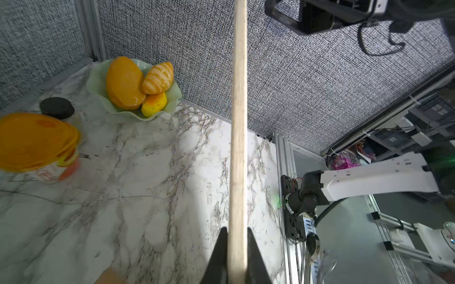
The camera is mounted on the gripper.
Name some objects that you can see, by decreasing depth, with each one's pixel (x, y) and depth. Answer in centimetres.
metal spoon: [329, 261]; 47.8 cm
metal spoon: [312, 242]; 45.8 cm
striped bread roll: [159, 78]; 43.9 cm
orange mango: [124, 78]; 41.2 cm
light green bowl: [96, 84]; 39.7 cm

